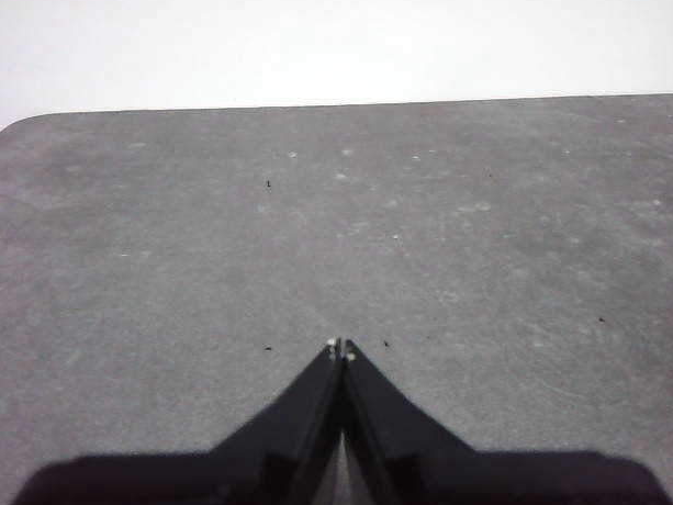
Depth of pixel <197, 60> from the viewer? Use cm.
72.3 centimeters
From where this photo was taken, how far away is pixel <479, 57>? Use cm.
74.8 centimeters
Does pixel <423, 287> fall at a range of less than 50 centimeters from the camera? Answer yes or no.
yes
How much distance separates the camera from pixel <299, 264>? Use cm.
39.8 centimeters
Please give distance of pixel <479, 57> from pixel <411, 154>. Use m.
0.258 meters
